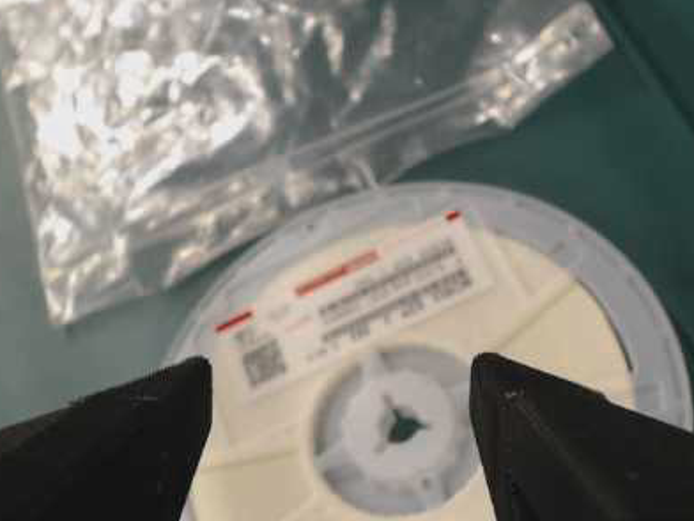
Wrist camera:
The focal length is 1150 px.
Is there a reel in this image?
Yes.
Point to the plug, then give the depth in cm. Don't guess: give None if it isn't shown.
None
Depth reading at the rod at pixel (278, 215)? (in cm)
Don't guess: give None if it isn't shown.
None
Find a zip bag and give the pixel. Don't guess: give None if it isn't shown.
(273, 68)
